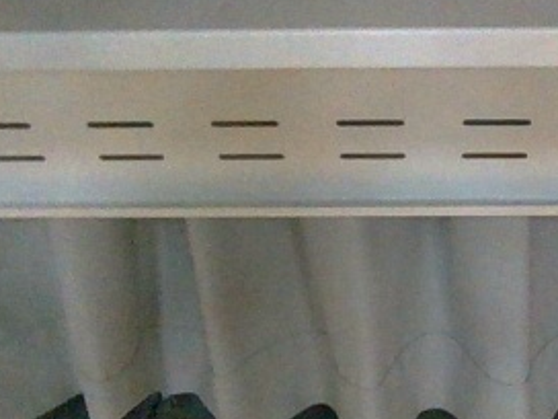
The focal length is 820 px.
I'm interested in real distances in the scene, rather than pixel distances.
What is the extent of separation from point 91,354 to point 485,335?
1.207 ft

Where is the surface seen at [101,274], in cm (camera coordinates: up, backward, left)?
(-5.7, -75.2, 15.3)

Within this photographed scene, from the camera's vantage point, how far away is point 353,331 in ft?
2.46

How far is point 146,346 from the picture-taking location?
0.84 metres

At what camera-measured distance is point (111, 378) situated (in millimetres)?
825

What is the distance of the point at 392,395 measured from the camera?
0.79 metres

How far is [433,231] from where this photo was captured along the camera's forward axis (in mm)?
719

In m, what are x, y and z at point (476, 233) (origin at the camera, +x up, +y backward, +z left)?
(-0.020, -0.693, -0.172)

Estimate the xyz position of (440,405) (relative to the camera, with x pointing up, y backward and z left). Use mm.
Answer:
(-188, -767, -154)

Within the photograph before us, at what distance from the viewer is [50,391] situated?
0.83 metres

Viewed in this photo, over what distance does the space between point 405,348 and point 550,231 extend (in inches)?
7.35

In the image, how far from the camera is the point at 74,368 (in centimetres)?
80.9

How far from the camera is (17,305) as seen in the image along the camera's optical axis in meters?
0.84

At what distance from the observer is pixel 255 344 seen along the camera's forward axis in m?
0.81
